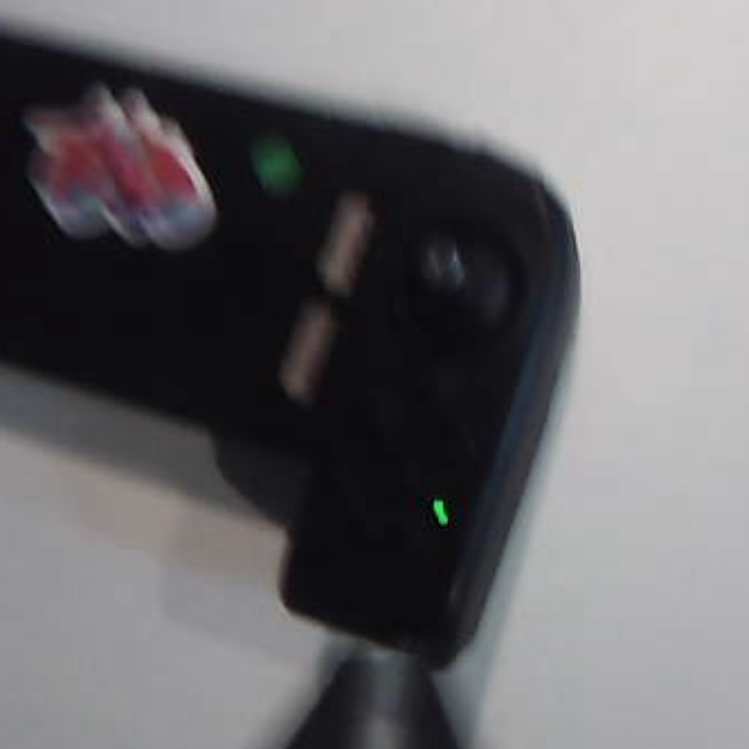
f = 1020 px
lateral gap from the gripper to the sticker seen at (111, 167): left: 78 millimetres
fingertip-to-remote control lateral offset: left: 25 millimetres
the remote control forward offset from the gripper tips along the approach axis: 118 millimetres
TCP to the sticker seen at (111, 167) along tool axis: 146 millimetres
